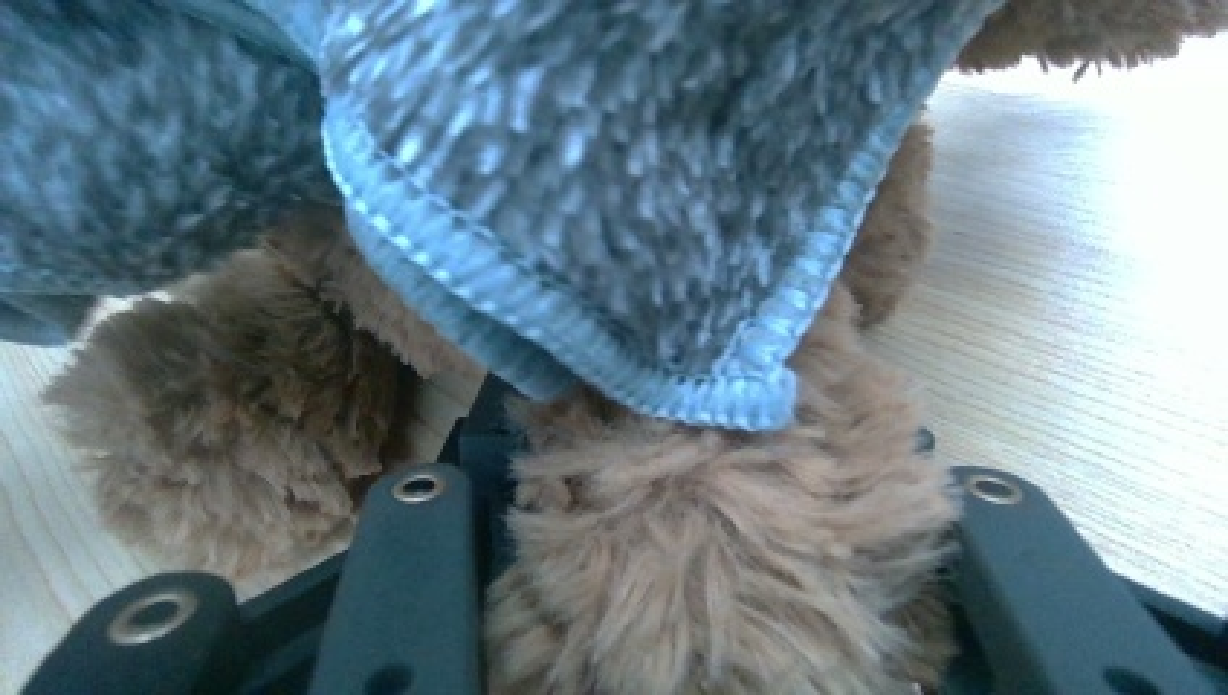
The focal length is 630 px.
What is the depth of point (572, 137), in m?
0.059
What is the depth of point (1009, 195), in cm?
16.2
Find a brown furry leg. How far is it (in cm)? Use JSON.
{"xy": [722, 571], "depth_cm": 6.0}
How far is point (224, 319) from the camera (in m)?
0.119
